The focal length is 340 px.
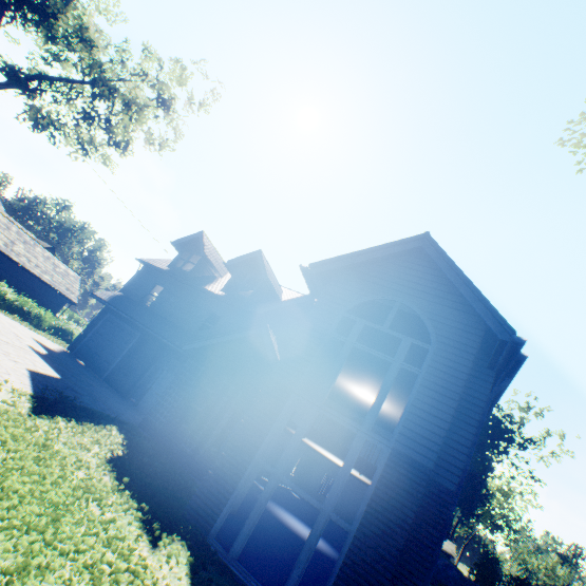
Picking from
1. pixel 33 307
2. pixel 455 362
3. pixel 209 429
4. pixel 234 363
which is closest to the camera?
pixel 455 362

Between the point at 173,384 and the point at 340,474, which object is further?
the point at 173,384

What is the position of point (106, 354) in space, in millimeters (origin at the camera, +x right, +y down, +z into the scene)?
(-10600, 3474, 18988)

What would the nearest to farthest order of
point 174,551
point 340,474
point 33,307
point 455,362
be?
point 174,551 < point 340,474 < point 455,362 < point 33,307

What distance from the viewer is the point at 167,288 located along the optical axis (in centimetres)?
2057

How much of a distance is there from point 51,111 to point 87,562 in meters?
22.6

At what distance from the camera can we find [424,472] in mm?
6801

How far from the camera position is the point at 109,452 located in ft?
28.6

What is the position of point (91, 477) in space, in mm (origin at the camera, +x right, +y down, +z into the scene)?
(-4377, 4006, 7329)

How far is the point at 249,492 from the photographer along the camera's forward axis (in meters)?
15.3

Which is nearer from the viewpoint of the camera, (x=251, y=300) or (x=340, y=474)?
(x=340, y=474)

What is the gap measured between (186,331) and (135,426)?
5.87 m

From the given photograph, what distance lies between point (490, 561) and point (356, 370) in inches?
2317

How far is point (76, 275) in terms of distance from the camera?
3268cm

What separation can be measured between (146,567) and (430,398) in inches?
240

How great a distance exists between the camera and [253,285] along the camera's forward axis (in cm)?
2169

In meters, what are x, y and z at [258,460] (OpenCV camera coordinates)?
(-0.80, 3.82, 7.77)

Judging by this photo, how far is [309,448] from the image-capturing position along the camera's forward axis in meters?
22.2

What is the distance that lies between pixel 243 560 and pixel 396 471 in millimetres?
3877

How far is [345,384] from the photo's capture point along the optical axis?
60.9ft

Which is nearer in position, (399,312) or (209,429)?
(399,312)

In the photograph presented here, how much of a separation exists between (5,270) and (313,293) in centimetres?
2777

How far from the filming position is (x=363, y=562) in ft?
20.6
